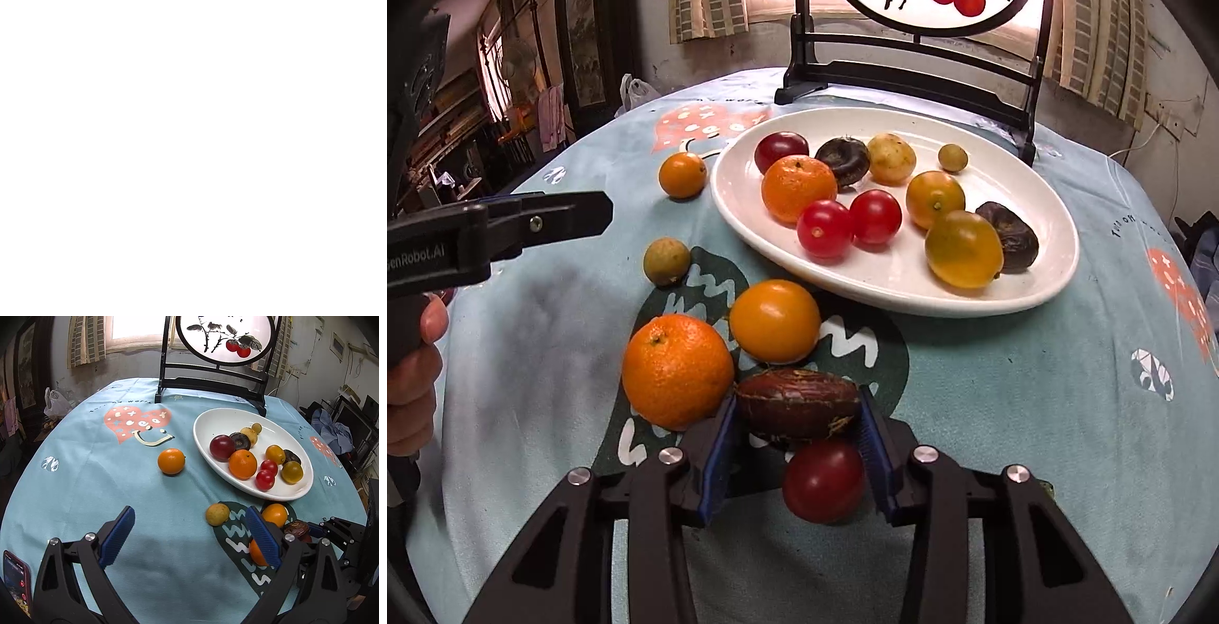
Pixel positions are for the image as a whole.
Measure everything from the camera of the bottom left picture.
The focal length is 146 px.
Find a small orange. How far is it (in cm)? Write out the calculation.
Position in the image: (170, 461)
Edges: (157, 461), (185, 461)
Span in the image = 185 - 157 = 28 px
True span ~ 3.9 cm
Distance = focal length * true span / span in the image = 146 * 3.9 / 28 = 20.3 cm
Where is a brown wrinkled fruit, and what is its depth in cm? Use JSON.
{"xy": [296, 528], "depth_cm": 14.0}
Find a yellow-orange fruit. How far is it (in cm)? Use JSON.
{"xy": [275, 514], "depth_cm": 15.3}
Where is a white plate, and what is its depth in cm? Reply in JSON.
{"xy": [203, 439], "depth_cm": 25.7}
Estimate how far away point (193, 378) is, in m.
0.41
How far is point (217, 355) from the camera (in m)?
0.34
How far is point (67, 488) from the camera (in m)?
0.16
